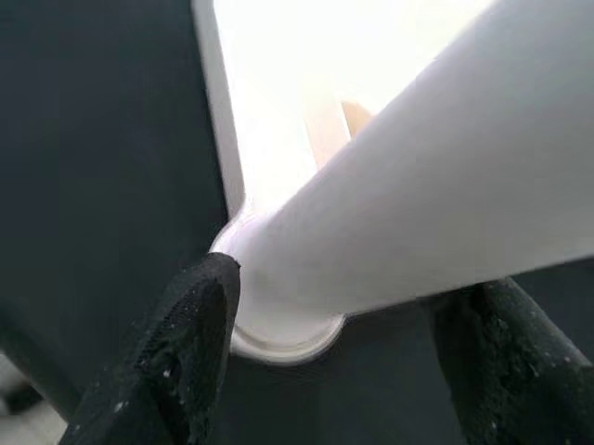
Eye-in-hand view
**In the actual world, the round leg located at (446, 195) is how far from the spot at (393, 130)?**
14 millimeters.

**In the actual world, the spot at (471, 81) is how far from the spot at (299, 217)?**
44 millimeters.

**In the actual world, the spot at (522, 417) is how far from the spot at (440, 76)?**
58 millimeters.

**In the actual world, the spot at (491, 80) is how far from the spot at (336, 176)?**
30 millimeters.

